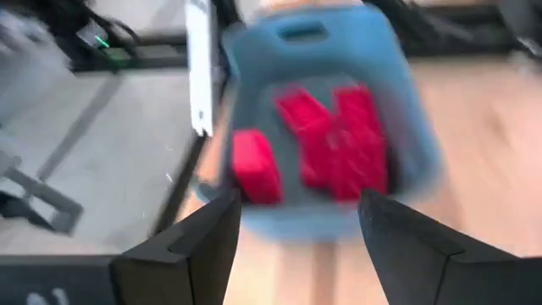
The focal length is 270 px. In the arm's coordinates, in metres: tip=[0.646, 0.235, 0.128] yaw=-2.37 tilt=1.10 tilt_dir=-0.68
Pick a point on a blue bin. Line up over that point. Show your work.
Blue bin: at (323, 47)
Spot straight below the gripper: (324, 282)
Gap right in the picture ≈ 0.027 m
Gap up in the picture ≈ 0.204 m
Picture right, in the arm's axes = (cos(yaw), sin(yaw)) = (cos(-2.37), sin(-2.37)) = (-0.717, -0.697)
Picture up, in the arm's axes = (-sin(yaw), cos(yaw)) = (0.697, -0.717)
Move = gap right * picture right + gap up * picture up = 0.027 * (-0.717, -0.697) + 0.204 * (0.697, -0.717) = (0.123, -0.165) m
Goal = tip + move = (0.646, 0.235) + (0.123, -0.165) = (0.769, 0.070) m
Distance to move = sqrt(0.123^2 + (-0.165)^2) = 0.206 m
Lined up to begin with (within 0.02 m)? 0.206 >= 0.02, so no
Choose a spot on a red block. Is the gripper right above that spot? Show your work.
Red block: at (257, 174)
Spot straight below the gripper: (324, 282)
Gap right in the picture ≈ -0.032 m
Gap up in the picture ≈ 0.048 m
Picture right, in the arm's axes = (cos(yaw), sin(yaw)) = (cos(-2.37), sin(-2.37)) = (-0.717, -0.697)
Picture up, in the arm's axes = (-sin(yaw), cos(yaw)) = (0.697, -0.717)
Move = gap right * picture right + gap up * picture up = -0.032 * (-0.717, -0.697) + 0.048 * (0.697, -0.717) = (0.056, -0.012) m
Goal = tip + move = (0.646, 0.235) + (0.056, -0.012) = (0.702, 0.223) m
Distance to move = sqrt(0.056^2 + (-0.012)^2) = 0.057 m
Lined up (within 0.02 m)? 0.057 >= 0.02, so no
